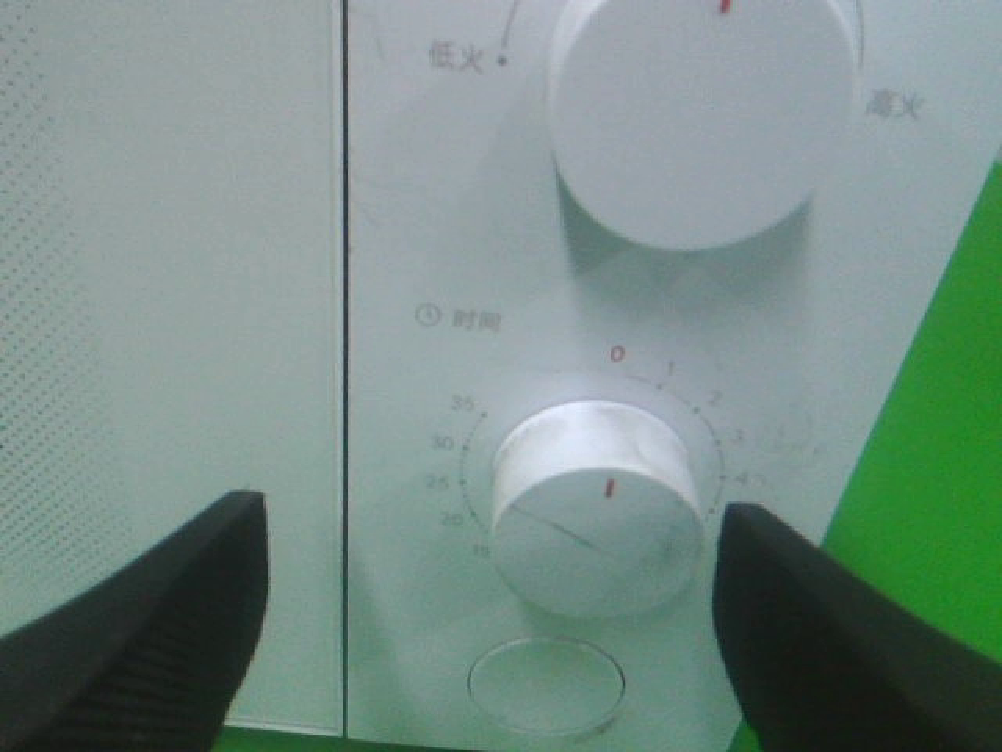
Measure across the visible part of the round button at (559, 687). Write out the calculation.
Physical size ≈ 3.5 cm
Opposite edges: (468, 687), (623, 687)
Size in pixels = 623 − 468 = 155 px
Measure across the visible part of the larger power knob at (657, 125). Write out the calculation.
Physical size ≈ 3.6 cm
Opposite edges: (553, 125), (846, 125)
Size in pixels = 846 − 553 = 293 px
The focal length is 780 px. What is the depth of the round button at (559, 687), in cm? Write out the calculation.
Distance from the camera = focal length × physical size / size in pixels = 780 × 3.5 / 155 = 17.6 cm
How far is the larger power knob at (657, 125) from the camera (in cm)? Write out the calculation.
Distance from the camera = focal length × physical size / size in pixels = 780 × 3.6 / 293 = 9.6 cm
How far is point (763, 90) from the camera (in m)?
0.095
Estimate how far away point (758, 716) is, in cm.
11.0
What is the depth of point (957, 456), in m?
0.120
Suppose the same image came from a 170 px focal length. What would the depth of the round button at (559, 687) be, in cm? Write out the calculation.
Distance from the camera = focal length × physical size / size in pixels = 170 × 3.5 / 155 = 3.8 cm
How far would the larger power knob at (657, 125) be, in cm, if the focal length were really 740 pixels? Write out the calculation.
Distance from the camera = focal length × physical size / size in pixels = 740 × 3.6 / 293 = 9.1 cm
